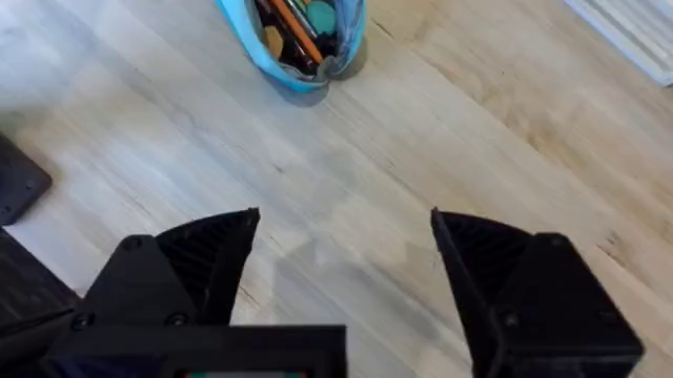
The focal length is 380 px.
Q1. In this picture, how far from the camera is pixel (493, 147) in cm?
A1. 45.1 cm.

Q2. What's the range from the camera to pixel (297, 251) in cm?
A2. 42.6 cm.

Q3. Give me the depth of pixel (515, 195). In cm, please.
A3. 44.4 cm.

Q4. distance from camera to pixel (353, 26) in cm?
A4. 38.6 cm.

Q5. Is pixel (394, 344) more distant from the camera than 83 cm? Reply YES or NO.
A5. NO.

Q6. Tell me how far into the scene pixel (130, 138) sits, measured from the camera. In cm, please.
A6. 43.4 cm.

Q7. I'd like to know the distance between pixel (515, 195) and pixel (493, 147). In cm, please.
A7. 6.1 cm.

